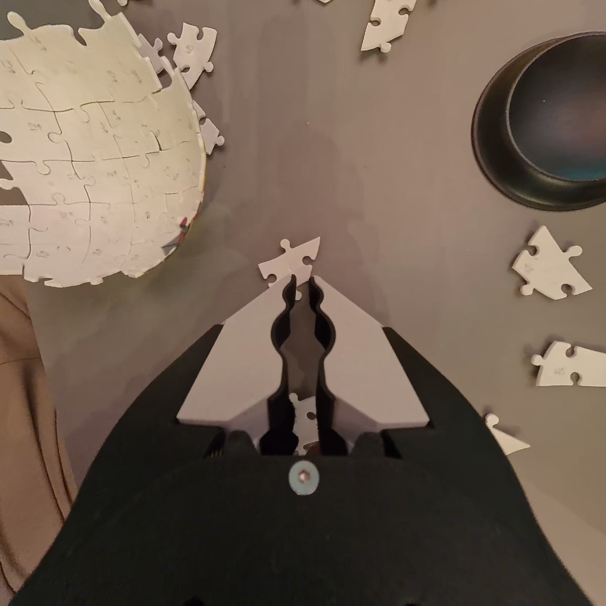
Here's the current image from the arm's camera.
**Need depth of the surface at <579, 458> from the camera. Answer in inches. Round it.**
Somewhere near 5 inches.

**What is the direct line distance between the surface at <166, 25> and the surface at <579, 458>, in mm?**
Close to 357 millimetres.

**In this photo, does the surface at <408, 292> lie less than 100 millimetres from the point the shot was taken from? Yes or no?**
No.

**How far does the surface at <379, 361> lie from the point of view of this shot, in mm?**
It's roughly 81 millimetres from the lens.

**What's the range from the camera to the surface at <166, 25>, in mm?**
Roughly 167 millimetres.

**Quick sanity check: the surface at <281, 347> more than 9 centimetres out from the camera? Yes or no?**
Yes.

